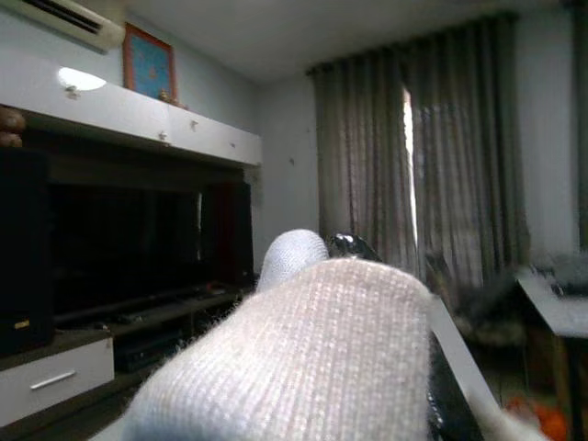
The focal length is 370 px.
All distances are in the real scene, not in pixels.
point-to-point distance the spot at (198, 412)–the spot at (212, 422)	0.6 centimeters
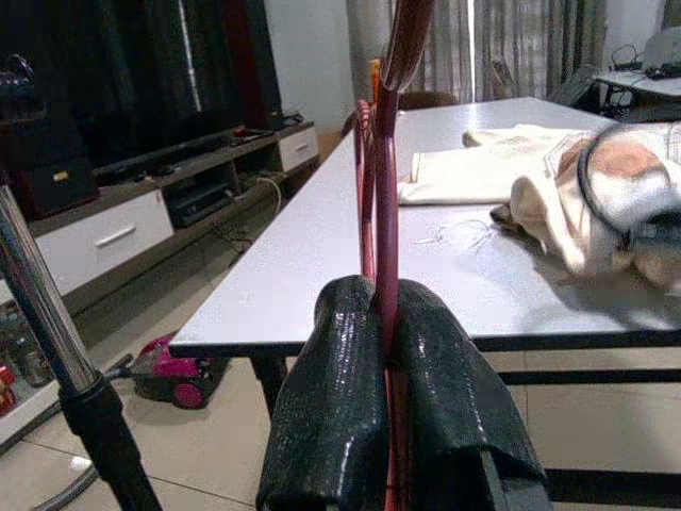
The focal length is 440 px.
point-to-point distance the spot at (448, 319)–the spot at (538, 180)	39.7 centimeters
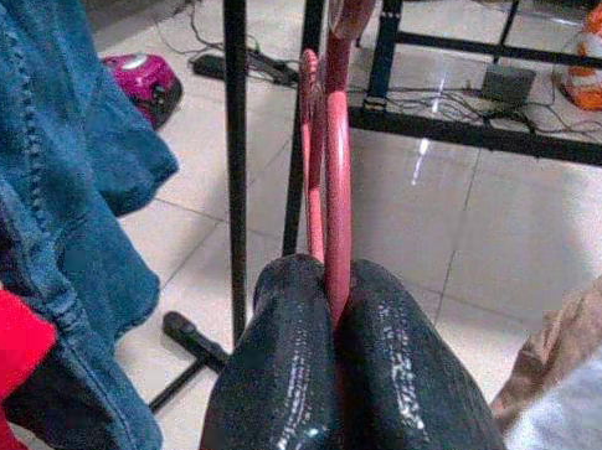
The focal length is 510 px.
point-to-point distance the spot at (160, 409)–the spot at (346, 324)	80.2 centimeters
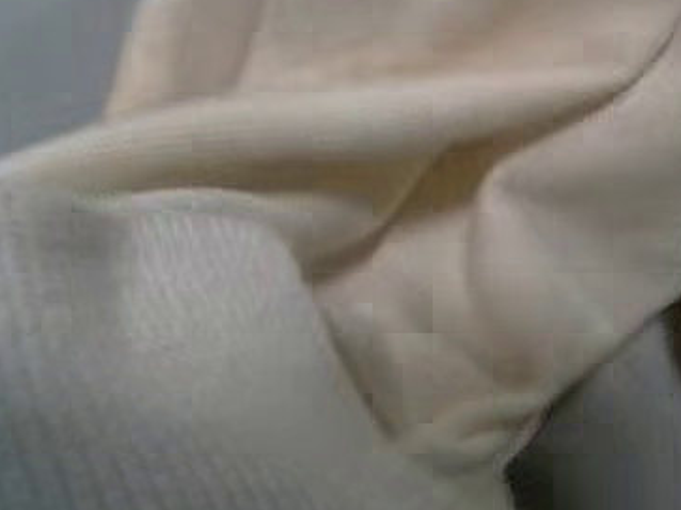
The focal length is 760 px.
point-to-point distance the spot at (629, 469)–the spot at (608, 128)	4.3 centimeters
